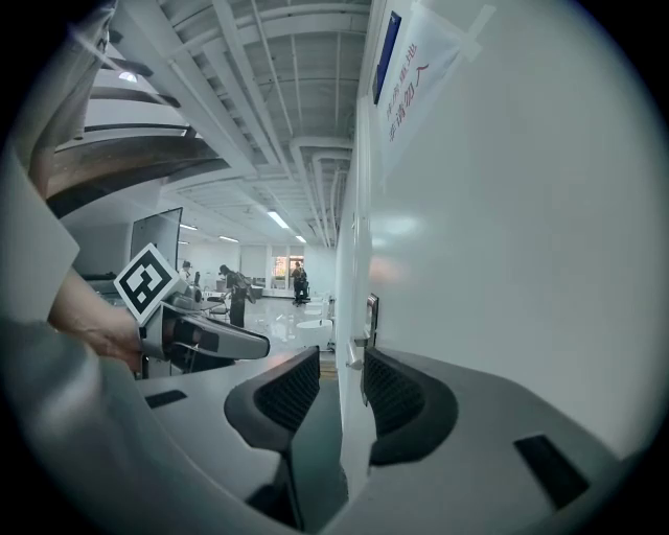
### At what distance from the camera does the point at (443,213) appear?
Around 13.7 cm

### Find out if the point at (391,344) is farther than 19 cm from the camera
Yep

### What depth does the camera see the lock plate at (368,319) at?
Around 40.8 cm

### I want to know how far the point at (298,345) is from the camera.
Around 278.2 cm

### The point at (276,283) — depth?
Around 443.7 cm

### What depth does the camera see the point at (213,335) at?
Around 12.7 cm

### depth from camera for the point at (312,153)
Around 120.8 cm

